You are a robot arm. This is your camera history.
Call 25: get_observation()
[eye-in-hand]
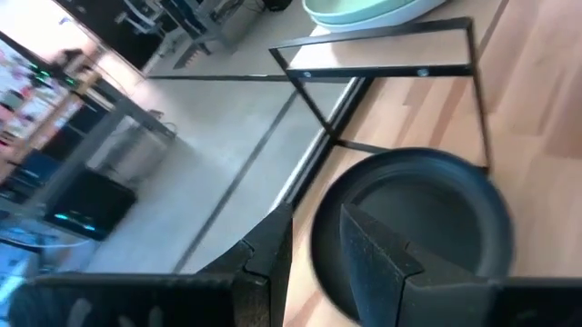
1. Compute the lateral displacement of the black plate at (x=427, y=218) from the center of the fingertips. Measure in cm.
right 12.9
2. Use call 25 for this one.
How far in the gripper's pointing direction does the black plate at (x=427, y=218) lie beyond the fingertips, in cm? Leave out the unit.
17.2
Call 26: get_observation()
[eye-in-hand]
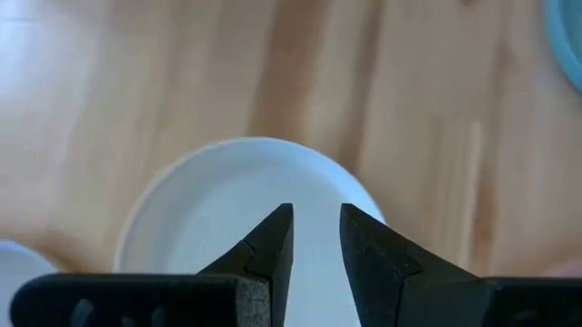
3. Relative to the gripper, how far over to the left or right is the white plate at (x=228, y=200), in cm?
left 5.8
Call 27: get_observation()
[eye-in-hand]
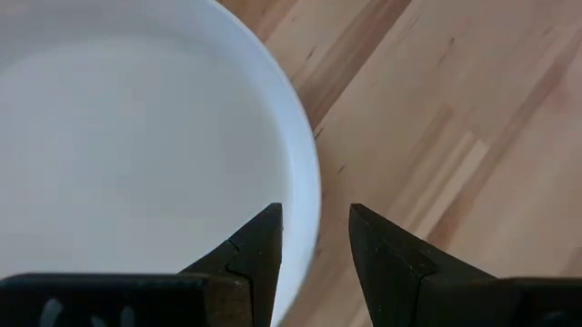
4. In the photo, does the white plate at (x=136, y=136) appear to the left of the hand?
yes
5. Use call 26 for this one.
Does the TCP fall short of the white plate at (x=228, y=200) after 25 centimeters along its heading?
no
